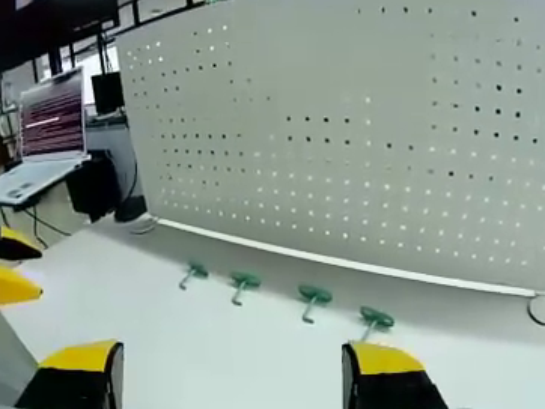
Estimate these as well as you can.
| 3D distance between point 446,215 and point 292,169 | 208mm. |
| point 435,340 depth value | 298mm. |
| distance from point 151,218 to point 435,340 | 552mm. |
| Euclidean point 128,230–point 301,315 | 394mm. |
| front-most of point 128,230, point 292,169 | Point 292,169. |
